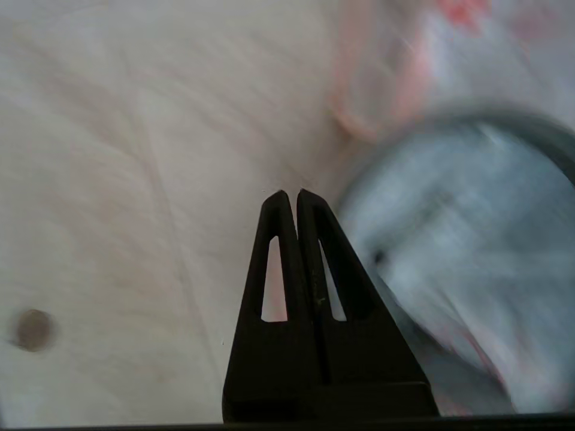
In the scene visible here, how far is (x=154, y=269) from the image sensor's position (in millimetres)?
549

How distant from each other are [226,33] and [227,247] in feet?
1.011

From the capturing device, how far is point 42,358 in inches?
21.03

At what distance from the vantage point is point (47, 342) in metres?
0.535

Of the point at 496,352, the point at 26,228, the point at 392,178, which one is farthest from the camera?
the point at 26,228

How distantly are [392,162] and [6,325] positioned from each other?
0.575 meters

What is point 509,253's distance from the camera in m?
0.333

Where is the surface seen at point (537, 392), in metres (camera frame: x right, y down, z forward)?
(0.196, 0.140, 0.315)

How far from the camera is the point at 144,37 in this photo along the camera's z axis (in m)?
0.550

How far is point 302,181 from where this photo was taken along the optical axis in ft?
1.873

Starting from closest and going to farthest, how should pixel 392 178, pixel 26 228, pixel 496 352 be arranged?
pixel 392 178
pixel 496 352
pixel 26 228

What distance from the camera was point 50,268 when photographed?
537mm

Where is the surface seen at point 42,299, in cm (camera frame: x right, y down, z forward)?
(-35.3, 12.0, 53.5)

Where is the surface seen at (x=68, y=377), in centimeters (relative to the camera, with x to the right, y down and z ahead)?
(-31.6, 23.4, 53.6)

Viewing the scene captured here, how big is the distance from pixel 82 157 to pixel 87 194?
0.055m

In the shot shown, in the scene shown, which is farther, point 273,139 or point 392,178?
point 273,139

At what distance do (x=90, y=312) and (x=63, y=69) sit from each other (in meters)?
0.353

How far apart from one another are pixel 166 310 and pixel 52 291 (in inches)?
6.59

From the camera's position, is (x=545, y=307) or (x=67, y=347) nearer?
(x=545, y=307)

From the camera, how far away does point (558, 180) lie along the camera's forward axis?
300mm

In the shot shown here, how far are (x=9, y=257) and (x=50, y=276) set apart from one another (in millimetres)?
64

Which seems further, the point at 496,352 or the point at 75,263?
the point at 75,263

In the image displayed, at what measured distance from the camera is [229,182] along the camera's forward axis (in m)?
0.560
